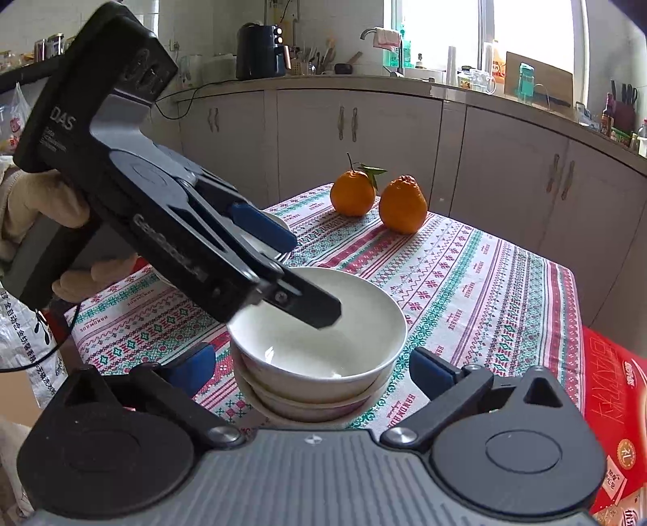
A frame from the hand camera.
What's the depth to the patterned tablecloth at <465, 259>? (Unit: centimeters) That's 42.7 centimeters.
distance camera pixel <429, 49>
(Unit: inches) Somewhere near 45.7 inches.
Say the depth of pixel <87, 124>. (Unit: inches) Maybe 3.4 inches.
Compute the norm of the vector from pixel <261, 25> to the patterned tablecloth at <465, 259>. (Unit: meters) They're about 1.449 meters apart.
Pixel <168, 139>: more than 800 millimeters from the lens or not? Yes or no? Yes.
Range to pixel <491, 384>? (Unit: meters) Somewhere near 0.082 meters.
